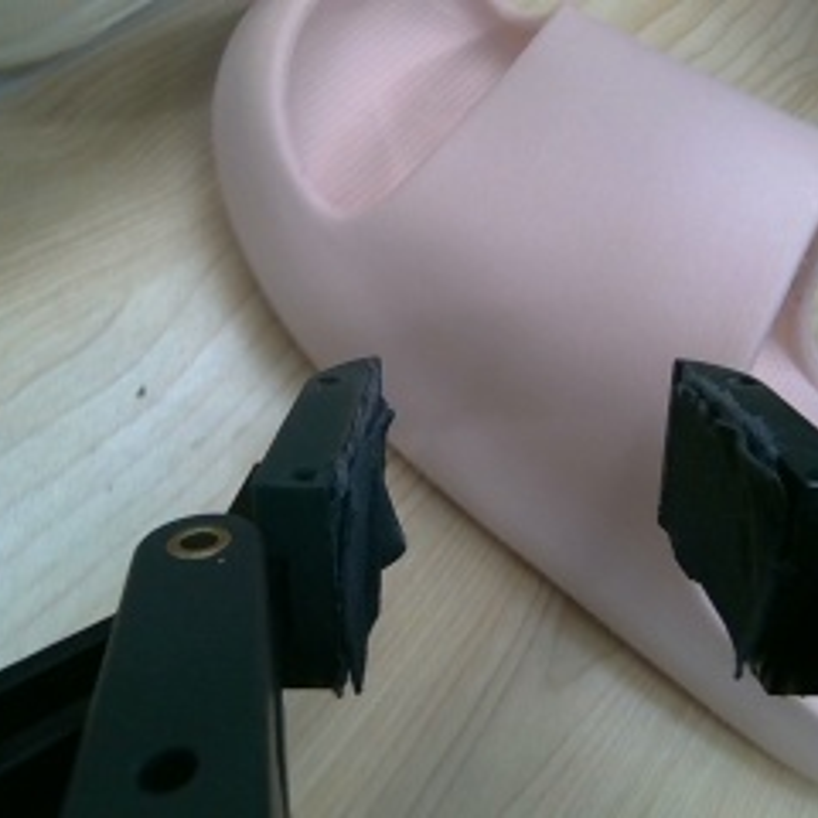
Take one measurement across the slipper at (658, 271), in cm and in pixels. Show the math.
Real size ≈ 10.5 cm
Edge pixels: (468, 510), (783, 116)
Apparent size = √((783 - 468)² + (510 - 116)²) = 504 px
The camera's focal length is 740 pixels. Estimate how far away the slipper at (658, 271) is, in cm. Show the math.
Depth = focal length · real size / apparent size = 740 · 10.5 / 504 = 15.4 cm
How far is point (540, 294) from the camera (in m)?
0.140
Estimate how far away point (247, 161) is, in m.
0.156
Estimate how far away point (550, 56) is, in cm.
15.7
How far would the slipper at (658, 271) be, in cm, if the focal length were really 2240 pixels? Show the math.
Depth = focal length · real size / apparent size = 2240 · 10.5 / 504 = 46.7 cm
